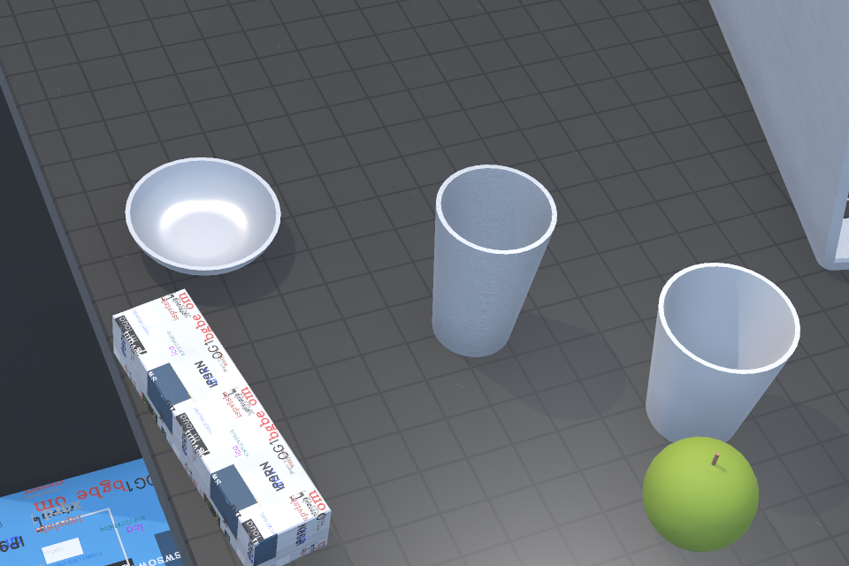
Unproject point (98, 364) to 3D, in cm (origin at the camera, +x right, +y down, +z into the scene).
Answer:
(-37.1, 9.3, 190.1)

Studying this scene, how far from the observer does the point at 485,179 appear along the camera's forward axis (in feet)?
3.371

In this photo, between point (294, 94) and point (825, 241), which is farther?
point (294, 94)

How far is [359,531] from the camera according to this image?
0.972 m

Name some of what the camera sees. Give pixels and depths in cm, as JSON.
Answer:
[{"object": "bowl", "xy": [202, 216], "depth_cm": 111.4}, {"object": "box", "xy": [220, 432], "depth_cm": 96.1}]

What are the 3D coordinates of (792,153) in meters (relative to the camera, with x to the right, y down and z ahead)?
(0.258, -0.091, 1.172)

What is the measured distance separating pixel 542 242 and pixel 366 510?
0.619 feet

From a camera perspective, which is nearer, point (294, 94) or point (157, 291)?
point (157, 291)

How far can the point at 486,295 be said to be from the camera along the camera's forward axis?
101.1 cm

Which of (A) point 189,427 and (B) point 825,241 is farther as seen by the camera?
(B) point 825,241

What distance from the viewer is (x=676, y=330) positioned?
1041mm

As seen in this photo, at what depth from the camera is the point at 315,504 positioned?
0.937 metres

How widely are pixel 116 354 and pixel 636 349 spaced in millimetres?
333

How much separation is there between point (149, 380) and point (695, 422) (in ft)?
1.079

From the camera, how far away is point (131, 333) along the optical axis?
3.282 ft

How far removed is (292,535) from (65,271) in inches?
35.33

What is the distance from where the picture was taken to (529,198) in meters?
1.027

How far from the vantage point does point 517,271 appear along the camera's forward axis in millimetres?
997
